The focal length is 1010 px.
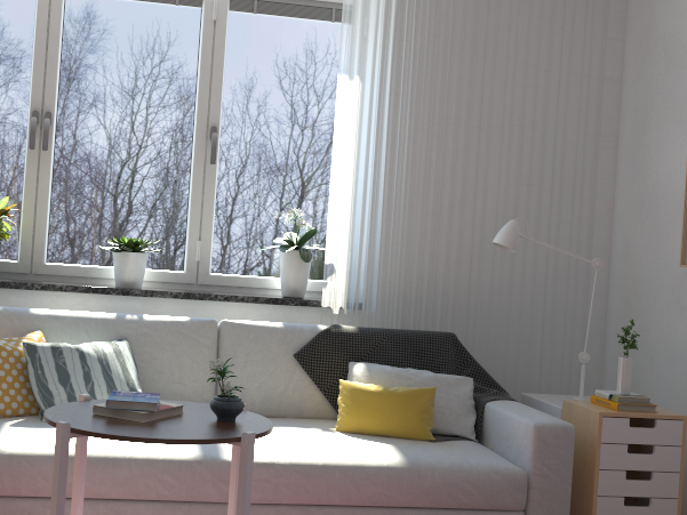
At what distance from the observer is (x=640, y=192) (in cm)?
473

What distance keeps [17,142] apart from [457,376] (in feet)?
7.35

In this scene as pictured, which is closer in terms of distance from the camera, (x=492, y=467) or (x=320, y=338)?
(x=492, y=467)

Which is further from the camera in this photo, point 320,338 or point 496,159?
point 496,159

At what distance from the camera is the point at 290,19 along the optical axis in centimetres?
484

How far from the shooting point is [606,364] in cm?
494

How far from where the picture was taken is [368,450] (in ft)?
12.0

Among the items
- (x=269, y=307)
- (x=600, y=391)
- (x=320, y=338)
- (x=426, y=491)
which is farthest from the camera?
(x=269, y=307)

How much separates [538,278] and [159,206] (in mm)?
1811

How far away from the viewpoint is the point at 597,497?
3.76 metres

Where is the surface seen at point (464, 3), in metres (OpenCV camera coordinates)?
(0.55, -1.16, 4.68)

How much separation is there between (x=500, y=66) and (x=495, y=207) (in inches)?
25.6

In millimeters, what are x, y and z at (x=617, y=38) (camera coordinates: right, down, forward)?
(1314, -1055, 4951)

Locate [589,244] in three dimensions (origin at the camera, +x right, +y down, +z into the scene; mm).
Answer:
(1150, -60, 4842)

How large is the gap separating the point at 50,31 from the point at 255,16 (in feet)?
3.15

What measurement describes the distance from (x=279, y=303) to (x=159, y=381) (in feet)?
2.41

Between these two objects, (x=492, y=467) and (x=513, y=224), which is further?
(x=513, y=224)

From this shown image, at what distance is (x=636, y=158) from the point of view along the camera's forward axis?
4787 mm

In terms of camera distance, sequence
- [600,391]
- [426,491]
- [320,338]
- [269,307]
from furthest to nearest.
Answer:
1. [269,307]
2. [320,338]
3. [600,391]
4. [426,491]

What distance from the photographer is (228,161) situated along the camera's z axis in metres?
4.79

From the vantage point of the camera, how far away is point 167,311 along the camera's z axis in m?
4.48

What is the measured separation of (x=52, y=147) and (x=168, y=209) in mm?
604

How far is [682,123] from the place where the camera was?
4423 millimetres
